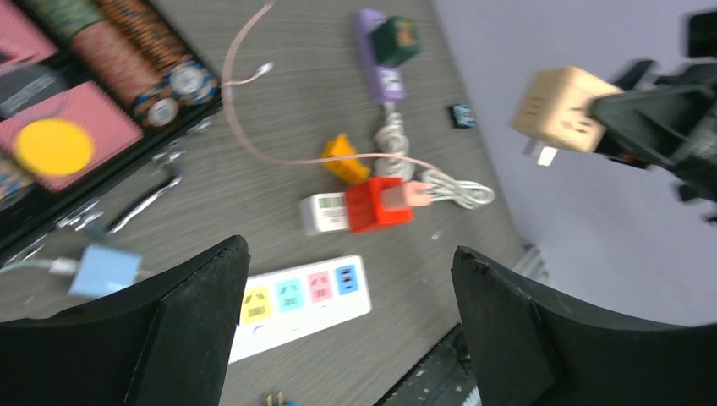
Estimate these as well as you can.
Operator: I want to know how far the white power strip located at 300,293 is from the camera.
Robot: The distance between the lens and the white power strip located at 300,293 is 42.1 centimetres.
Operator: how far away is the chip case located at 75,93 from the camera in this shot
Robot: In this image, the depth of the chip case located at 75,93 is roughly 32.7 centimetres.
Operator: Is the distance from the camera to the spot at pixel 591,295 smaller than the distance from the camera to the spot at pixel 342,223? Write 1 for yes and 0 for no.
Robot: 0
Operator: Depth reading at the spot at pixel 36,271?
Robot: The distance between the lens and the spot at pixel 36,271 is 30.2 centimetres.
